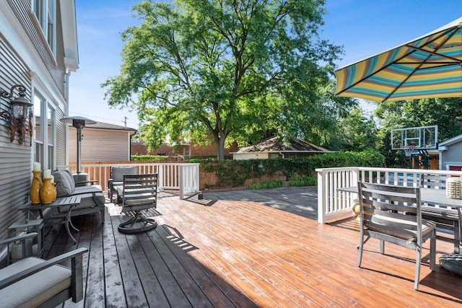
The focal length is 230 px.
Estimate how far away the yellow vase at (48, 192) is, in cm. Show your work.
Edge pixels: (48, 178), (48, 204)
Real size ≈ 38.4 cm
Apparent size = 204 - 178 = 26 px
Distance from the camera = focal length * real size / apparent size = 230 * 38.4 / 26 = 339.7 cm
